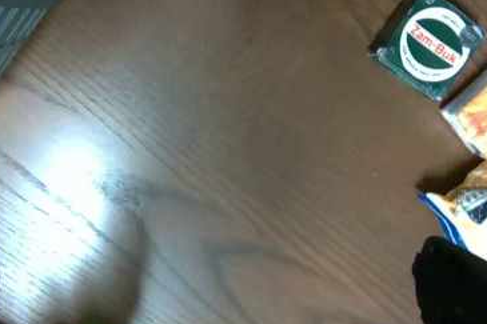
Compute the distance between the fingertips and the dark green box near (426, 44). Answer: around 30.0 centimetres
